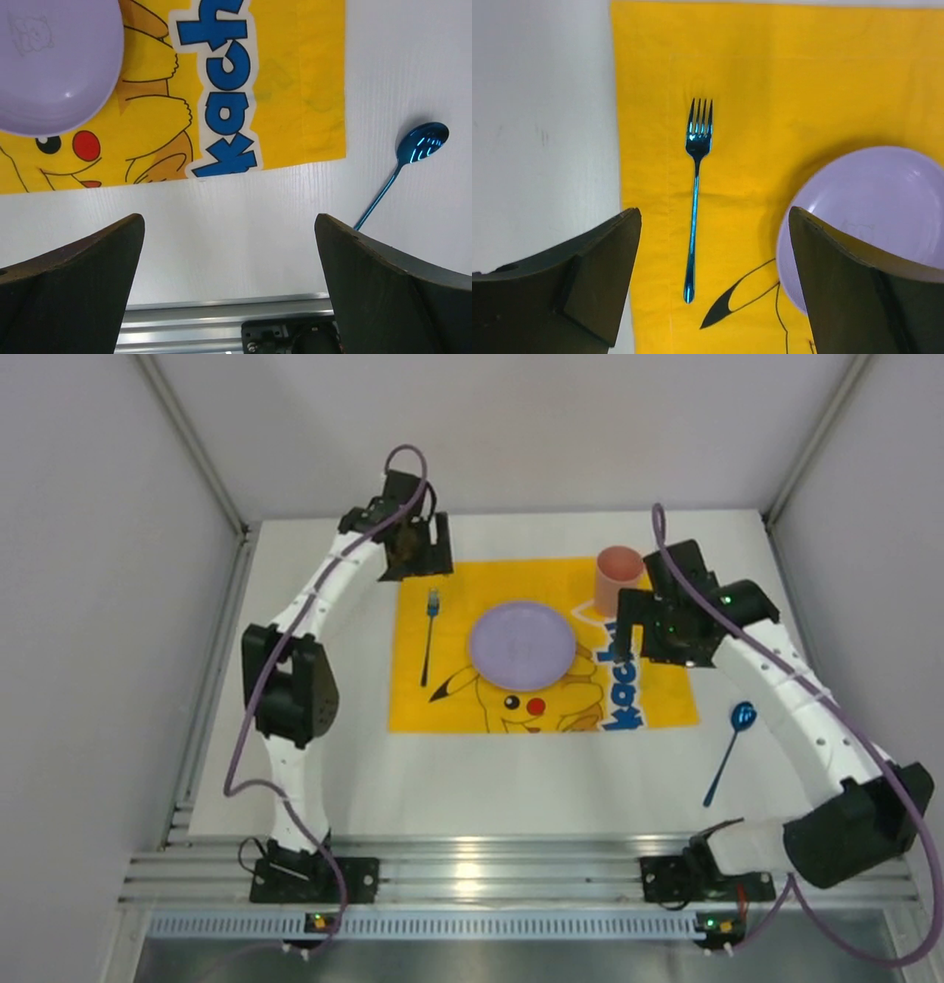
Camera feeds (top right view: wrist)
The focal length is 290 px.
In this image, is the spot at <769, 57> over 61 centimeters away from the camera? No.
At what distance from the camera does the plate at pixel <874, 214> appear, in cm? Depth: 29.6 centimeters.
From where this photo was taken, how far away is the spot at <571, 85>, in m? Depth: 0.240 meters.
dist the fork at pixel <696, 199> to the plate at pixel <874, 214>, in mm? I'd say 185 millimeters.
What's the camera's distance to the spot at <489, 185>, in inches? It's roughly 10.0 inches from the lens.
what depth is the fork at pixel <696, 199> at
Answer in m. The fork at pixel <696, 199> sits about 0.276 meters away.
